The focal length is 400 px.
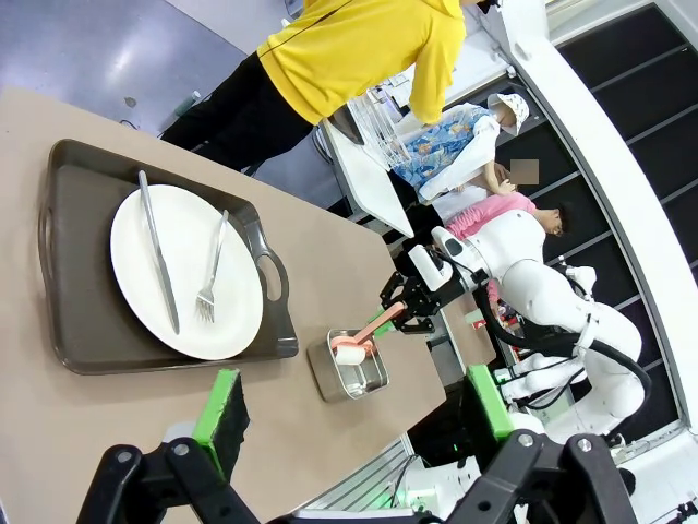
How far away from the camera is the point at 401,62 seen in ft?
3.560

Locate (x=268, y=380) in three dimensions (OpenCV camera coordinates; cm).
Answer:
(-11.6, 16.4, 55.7)

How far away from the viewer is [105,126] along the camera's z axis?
18.72 inches

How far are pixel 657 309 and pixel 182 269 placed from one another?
4700mm

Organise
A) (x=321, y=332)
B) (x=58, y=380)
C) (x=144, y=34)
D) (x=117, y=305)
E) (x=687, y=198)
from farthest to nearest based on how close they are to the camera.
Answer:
(x=687, y=198) > (x=144, y=34) > (x=321, y=332) > (x=117, y=305) > (x=58, y=380)

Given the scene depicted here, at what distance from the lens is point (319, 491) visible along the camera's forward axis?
526 millimetres

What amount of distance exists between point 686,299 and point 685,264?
39.2cm

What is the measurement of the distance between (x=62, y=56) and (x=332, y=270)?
165.7cm

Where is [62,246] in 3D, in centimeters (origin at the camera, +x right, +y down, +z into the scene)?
(-31.1, -2.4, 35.3)

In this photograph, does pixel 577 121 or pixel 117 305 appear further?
pixel 577 121

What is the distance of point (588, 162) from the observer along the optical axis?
4.055m

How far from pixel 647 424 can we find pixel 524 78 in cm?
476.9

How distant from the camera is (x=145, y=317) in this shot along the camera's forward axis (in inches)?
15.79

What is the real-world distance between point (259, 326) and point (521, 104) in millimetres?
2209

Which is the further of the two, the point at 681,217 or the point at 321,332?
the point at 681,217

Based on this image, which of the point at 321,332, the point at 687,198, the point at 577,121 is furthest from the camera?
the point at 577,121

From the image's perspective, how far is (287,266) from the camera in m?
0.745

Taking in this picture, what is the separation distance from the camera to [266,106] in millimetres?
1140

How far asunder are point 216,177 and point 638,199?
473.3 cm

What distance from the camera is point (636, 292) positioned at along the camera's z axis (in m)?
3.754

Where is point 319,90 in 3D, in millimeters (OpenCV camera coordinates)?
(-89, -540, 1118)

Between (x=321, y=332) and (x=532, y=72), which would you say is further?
(x=532, y=72)

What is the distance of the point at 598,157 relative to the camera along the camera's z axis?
3.993 meters
